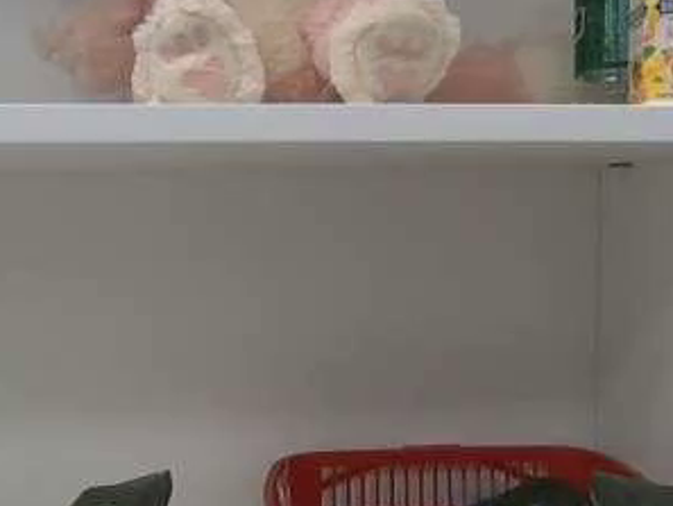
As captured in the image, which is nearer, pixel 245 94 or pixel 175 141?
pixel 175 141

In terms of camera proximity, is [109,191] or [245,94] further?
[109,191]

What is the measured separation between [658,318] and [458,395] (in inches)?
6.61

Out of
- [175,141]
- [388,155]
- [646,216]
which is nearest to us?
[175,141]

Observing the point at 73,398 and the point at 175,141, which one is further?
the point at 73,398

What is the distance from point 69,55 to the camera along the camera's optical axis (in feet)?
1.852

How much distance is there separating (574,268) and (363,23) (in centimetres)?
30.8

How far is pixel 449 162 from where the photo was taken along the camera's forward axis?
1.868ft

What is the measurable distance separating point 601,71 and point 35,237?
16.05 inches

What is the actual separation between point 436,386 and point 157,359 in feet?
0.692

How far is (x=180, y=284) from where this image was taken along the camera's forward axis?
0.659 meters

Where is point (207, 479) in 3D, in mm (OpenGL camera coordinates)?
(-97, -172, -665)

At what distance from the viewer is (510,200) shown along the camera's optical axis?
2.211 feet

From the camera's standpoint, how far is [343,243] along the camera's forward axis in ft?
2.186

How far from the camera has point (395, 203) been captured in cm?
66.8

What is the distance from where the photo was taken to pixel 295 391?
66.8 centimetres

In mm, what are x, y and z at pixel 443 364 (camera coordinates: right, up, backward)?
(81, -85, -675)

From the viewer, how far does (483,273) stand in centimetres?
67.5

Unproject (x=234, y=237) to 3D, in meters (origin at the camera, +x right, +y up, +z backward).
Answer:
(-0.075, 0.011, -0.660)

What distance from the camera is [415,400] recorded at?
2.213 ft

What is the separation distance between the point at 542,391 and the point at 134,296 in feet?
1.043

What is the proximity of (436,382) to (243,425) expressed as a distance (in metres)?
0.150

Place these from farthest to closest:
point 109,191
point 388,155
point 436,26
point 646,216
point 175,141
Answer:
1. point 109,191
2. point 646,216
3. point 388,155
4. point 436,26
5. point 175,141
